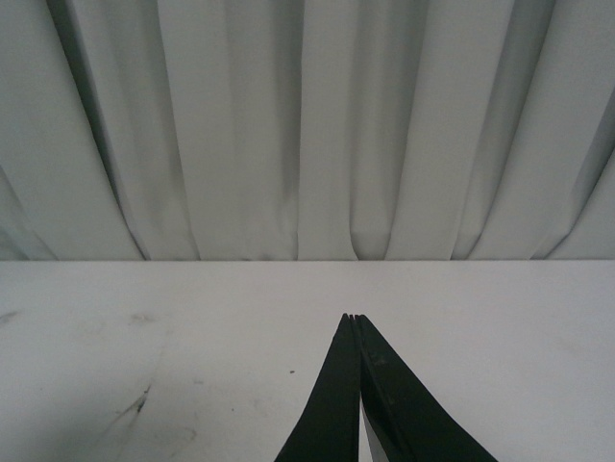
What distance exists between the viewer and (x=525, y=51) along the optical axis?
0.41 m

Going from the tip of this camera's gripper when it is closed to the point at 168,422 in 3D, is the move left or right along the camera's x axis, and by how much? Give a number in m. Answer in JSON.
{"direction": "left", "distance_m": 0.140}

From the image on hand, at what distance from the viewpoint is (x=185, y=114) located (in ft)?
1.37

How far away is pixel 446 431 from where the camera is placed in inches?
2.40

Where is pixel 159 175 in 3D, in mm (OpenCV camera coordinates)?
(-188, -76, 482)

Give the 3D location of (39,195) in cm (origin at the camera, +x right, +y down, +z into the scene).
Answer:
(-35.1, -5.2, 49.7)

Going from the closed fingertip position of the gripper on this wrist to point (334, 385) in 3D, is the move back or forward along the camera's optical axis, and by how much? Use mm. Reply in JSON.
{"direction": "back", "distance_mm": 28}

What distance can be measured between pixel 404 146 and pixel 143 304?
0.39 meters

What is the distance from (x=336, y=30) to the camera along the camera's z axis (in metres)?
0.37

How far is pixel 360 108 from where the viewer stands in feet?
1.43

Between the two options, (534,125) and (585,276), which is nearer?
(534,125)

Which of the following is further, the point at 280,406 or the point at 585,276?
the point at 585,276

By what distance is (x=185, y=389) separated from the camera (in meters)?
0.39

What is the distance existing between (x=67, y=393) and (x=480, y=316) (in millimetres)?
480

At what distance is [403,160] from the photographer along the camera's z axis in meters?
0.48

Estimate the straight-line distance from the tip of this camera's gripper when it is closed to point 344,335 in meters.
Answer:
0.01

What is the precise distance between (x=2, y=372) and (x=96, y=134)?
0.953ft

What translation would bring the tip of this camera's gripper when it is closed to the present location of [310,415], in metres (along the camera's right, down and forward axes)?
(-0.007, 0.009, -0.034)

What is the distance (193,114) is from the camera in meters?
0.42

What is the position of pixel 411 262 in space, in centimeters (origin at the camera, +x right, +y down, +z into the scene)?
(15.8, 4.1, 58.4)

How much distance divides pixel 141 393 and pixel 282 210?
26.8 cm

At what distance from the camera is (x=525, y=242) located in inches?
21.83

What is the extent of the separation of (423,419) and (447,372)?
0.39 m

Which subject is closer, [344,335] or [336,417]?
[336,417]

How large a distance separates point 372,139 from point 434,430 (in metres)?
0.43

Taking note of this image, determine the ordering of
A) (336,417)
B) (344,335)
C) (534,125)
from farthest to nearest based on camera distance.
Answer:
(534,125) → (344,335) → (336,417)

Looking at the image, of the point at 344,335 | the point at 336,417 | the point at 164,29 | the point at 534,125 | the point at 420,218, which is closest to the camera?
the point at 336,417
